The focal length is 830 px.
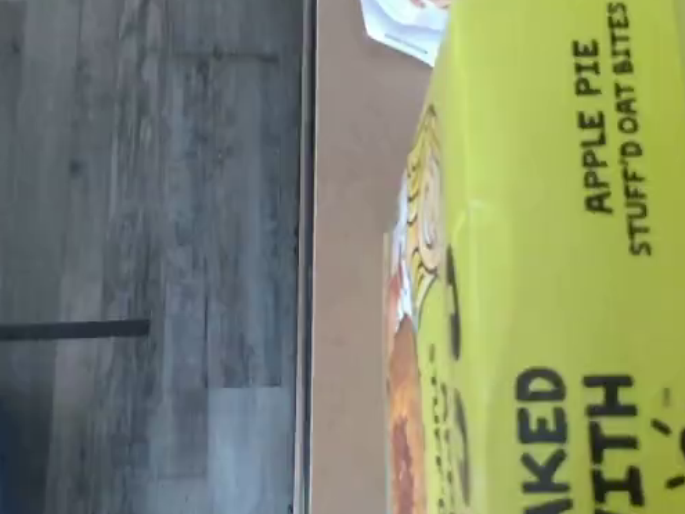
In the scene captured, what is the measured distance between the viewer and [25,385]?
0.956 m

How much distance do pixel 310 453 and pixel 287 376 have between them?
2.373 ft

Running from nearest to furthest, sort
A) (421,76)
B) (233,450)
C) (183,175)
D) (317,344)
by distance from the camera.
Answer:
(317,344) → (421,76) → (233,450) → (183,175)

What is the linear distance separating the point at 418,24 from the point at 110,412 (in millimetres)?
783

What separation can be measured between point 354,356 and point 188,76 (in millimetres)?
858

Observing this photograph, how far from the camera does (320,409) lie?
0.263 metres

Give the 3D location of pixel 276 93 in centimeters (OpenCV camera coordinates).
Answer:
(-8.4, -20.7, 106.4)

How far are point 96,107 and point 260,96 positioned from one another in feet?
0.659

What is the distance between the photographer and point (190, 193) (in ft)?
3.357

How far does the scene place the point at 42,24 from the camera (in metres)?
1.068

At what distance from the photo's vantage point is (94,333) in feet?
3.198

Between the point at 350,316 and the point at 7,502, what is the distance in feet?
2.588

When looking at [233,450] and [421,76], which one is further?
[233,450]

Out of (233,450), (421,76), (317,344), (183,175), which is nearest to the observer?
(317,344)

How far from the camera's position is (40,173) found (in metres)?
1.018

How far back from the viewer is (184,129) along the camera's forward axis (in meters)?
1.044

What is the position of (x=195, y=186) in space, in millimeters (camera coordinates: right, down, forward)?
(-179, -86, 1027)

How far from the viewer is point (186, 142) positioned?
1040mm

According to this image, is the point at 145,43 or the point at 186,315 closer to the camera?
the point at 186,315

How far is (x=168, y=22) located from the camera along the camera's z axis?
1.077m

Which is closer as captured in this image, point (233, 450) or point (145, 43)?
point (233, 450)

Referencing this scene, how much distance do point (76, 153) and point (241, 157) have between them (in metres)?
0.196

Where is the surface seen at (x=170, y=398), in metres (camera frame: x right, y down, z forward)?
(-0.195, 0.161, 0.961)
